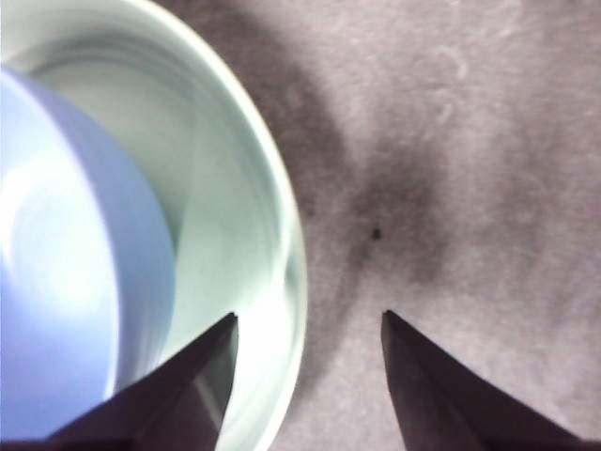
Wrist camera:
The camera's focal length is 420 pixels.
The picture puts the blue bowl at (66, 283) at a depth of 17.2 cm.
The distance from the camera to the spot at (129, 181) comes out to 12.1 cm.
The picture puts the green plate at (245, 236) at a depth of 15.5 cm.
Measured point to point, the green plate at (245, 236) and the spot at (317, 141) are 4.3 cm apart.
The spot at (317, 141) has a depth from the camera of 14.5 cm.
